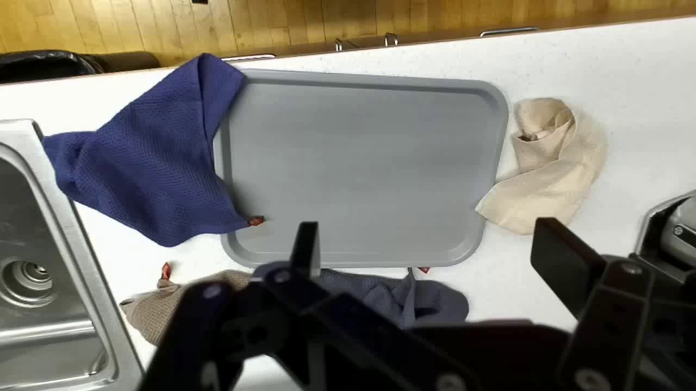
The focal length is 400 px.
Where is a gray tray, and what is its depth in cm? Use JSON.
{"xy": [354, 152], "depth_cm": 58.1}
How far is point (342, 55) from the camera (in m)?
0.529
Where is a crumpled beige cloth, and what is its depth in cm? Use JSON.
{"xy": [554, 168], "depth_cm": 57.2}
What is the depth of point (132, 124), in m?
0.518
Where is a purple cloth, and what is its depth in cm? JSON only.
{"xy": [158, 163], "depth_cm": 52.1}
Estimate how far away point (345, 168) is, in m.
0.590
